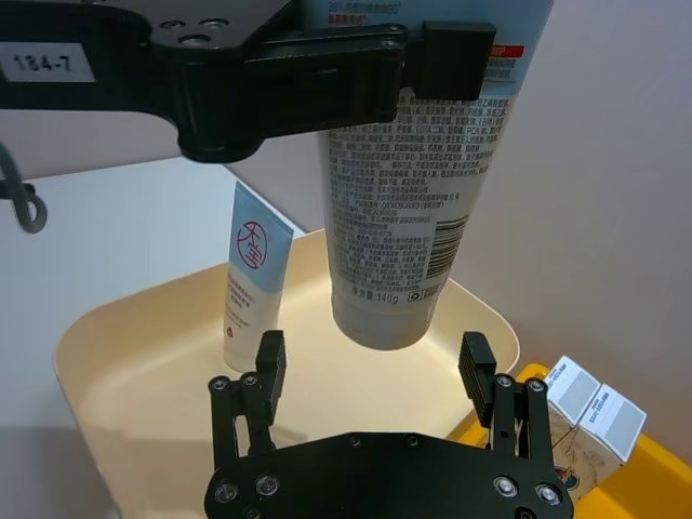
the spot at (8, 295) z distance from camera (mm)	437
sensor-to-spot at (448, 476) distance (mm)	110
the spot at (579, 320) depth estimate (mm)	371
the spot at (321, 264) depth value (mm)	520
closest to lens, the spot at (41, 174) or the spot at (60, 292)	spot at (60, 292)
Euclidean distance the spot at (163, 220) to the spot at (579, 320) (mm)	516
